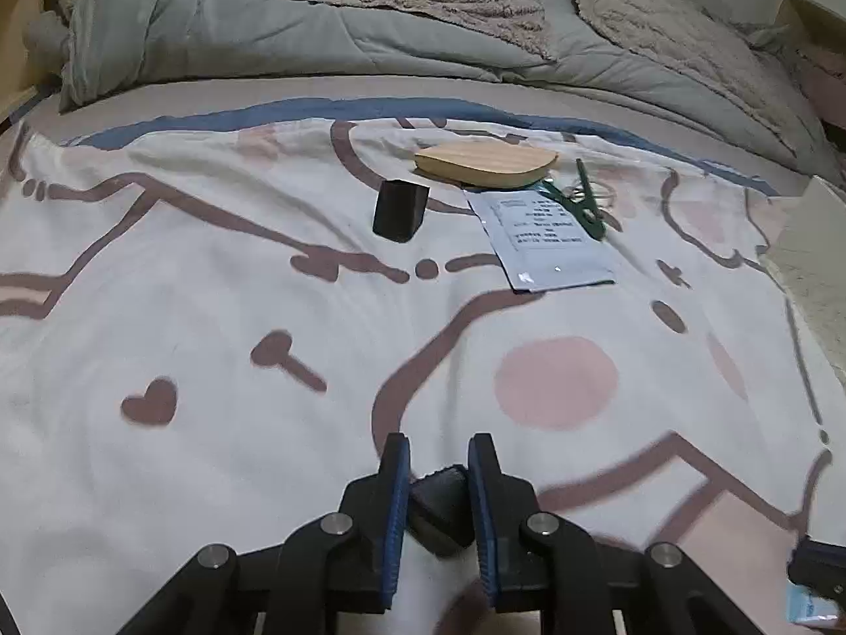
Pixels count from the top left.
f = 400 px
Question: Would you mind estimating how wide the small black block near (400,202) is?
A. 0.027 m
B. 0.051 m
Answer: A.

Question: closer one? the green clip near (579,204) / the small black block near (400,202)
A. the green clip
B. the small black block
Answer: B.

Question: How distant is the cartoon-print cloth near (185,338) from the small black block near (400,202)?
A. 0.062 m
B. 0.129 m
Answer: B.

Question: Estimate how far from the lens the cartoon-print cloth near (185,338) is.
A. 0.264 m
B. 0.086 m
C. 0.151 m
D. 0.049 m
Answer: C.

